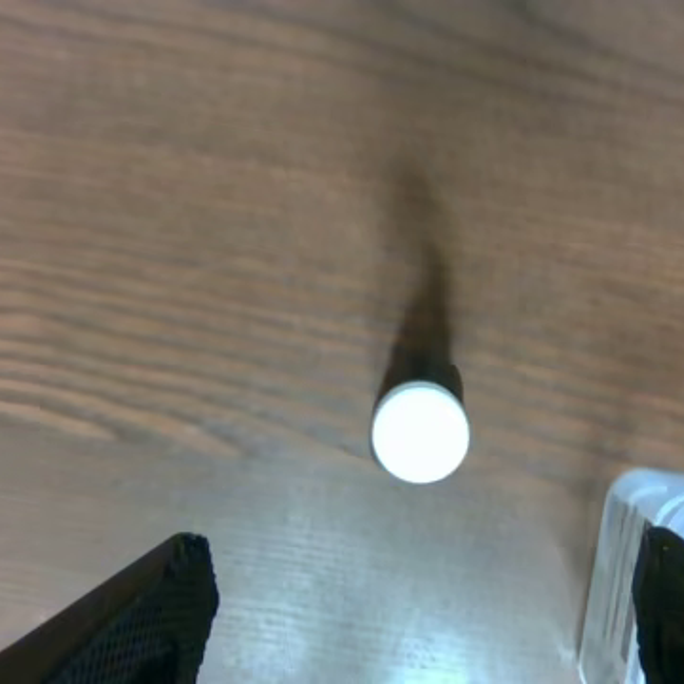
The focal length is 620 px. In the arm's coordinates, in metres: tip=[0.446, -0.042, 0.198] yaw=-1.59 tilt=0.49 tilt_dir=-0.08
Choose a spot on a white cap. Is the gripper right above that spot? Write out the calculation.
White cap: at (418, 424)
Spot straight below the gripper: (394, 464)
Error right in the picture ≈ 0.007 m
Error up in the picture ≈ 0.012 m
Picture right, in the arm's axes = (cos(yaw), sin(yaw)) = (cos(-1.59), sin(-1.59)) = (-0.019, -1.000)
Picture up, in the arm's axes = (-sin(yaw), cos(yaw)) = (1.000, -0.019)
Move = error right · picture right + error up · picture up = 0.007 · (-0.019, -1.000) + 0.012 · (1.000, -0.019) = (0.012, -0.007) m
Goal = tip + move = (0.446, -0.042) + (0.012, -0.007) = (0.458, -0.049) m
Length of the move = √(0.012² + (-0.007)²) = 0.014 m
Lined up (within 0.02 m)? 0.014 < 0.02, so yes
